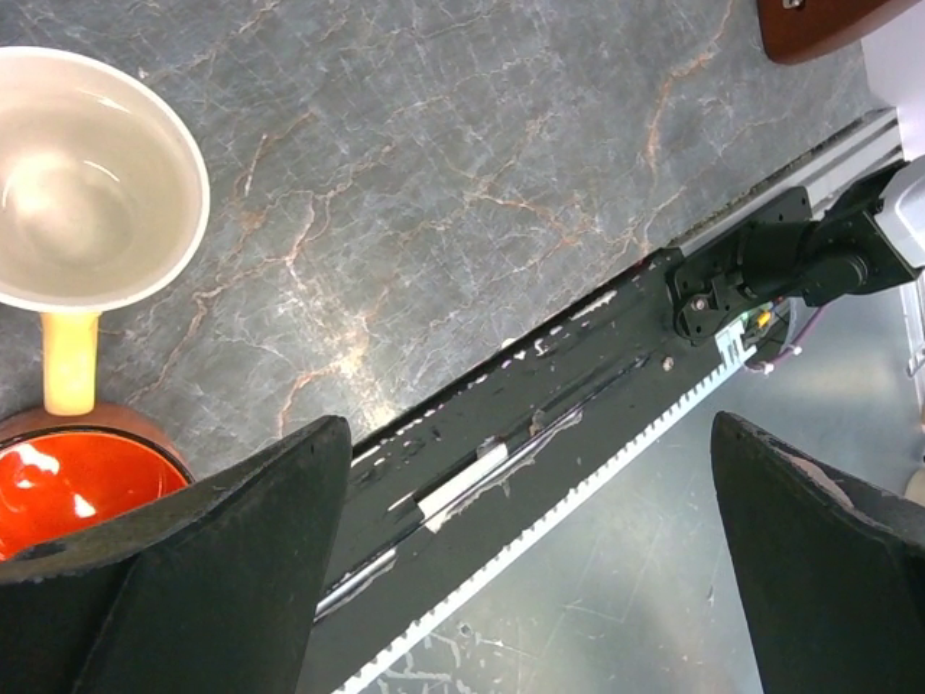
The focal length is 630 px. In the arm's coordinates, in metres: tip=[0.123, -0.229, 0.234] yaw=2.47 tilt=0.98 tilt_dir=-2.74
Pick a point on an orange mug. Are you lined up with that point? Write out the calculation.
Orange mug: pixel (59, 470)
Spot straight below the gripper: (286, 362)
Offset right in the picture ≈ -0.097 m
Offset up in the picture ≈ -0.027 m
Picture right, in the arm's axes = (cos(yaw), sin(yaw)) = (cos(2.47), sin(2.47)) = (-0.783, 0.622)
Picture up, in the arm's axes = (-sin(yaw), cos(yaw)) = (-0.622, -0.783)
Move = offset right × picture right + offset up × picture up = -0.097 × (-0.783, 0.622) + (-0.027) × (-0.622, -0.783) = (0.093, -0.039) m
New position = tip + move = (0.123, -0.229) + (0.093, -0.039) = (0.216, -0.268) m
Distance to move = √(0.093² + (-0.039)²) = 0.101 m
Lined up (within 0.02 m)? 0.101 ≥ 0.02, so no
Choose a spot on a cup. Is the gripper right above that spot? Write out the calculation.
Cup: pixel (64, 194)
Spot straight below the gripper: (286, 362)
Offset right in the picture ≈ -0.093 m
Offset up in the picture ≈ 0.078 m
Picture right, in the arm's axes = (cos(yaw), sin(yaw)) = (cos(2.47), sin(2.47)) = (-0.783, 0.622)
Picture up, in the arm's axes = (-sin(yaw), cos(yaw)) = (-0.622, -0.783)
Move = offset right × picture right + offset up × picture up = -0.093 × (-0.783, 0.622) + 0.078 × (-0.622, -0.783) = (0.024, -0.119) m
New position = tip + move = (0.123, -0.229) + (0.024, -0.119) = (0.147, -0.348) m
Distance to move = √(0.024² + (-0.119)²) = 0.121 m
Lined up (within 0.02 m)? 0.121 ≥ 0.02, so no
